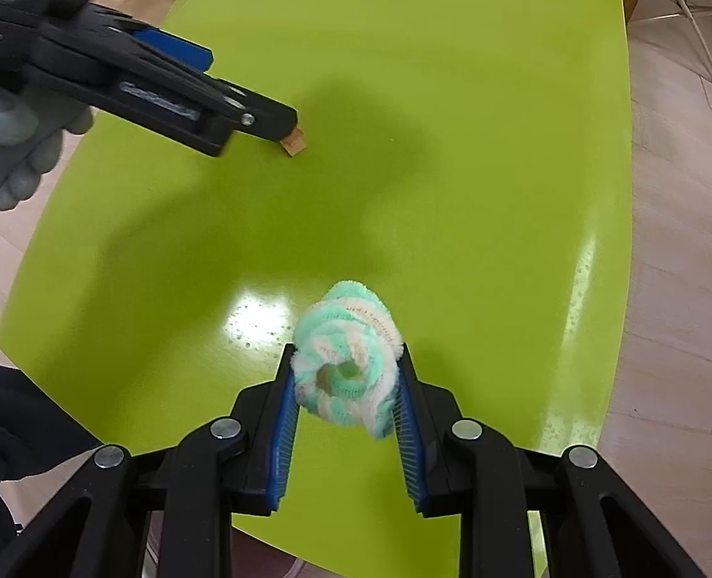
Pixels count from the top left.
### From where the camera stands, is point (102, 344) or point (149, 68) closer?
point (149, 68)

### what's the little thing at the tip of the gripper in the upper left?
It looks like a small light brown block, maybe wood.

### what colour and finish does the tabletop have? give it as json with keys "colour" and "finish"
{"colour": "lime green", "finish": "glossy"}

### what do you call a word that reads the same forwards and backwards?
a palindrome

### which is nearer, point (493, 2) or point (582, 501)
point (582, 501)

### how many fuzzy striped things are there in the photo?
just one

### I want to know how far the green-and-white fuzzy ball at (348, 356) is from the camera.
~10.3 cm

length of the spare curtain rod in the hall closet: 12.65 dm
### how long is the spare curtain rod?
The spare curtain rod is 12.65 dm long.

